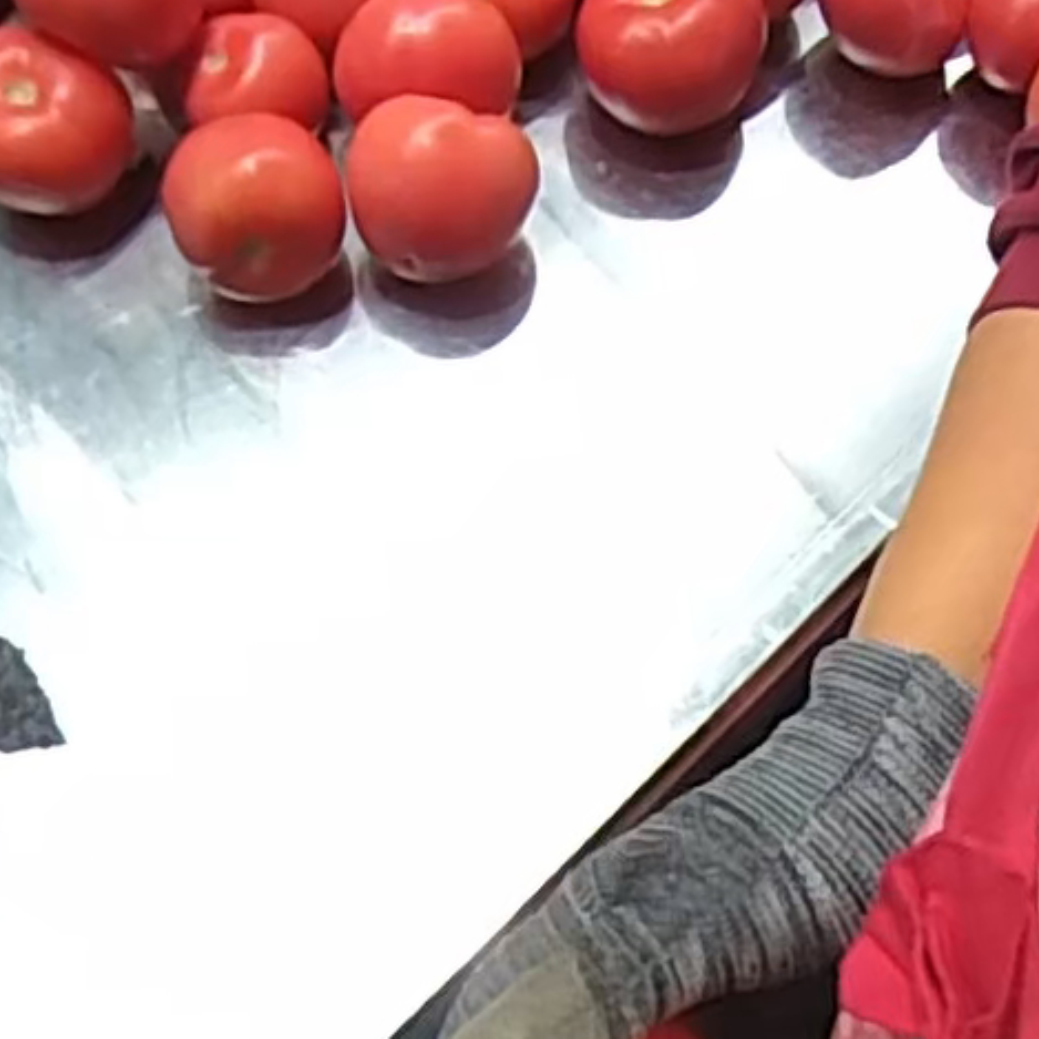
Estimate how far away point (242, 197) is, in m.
0.522
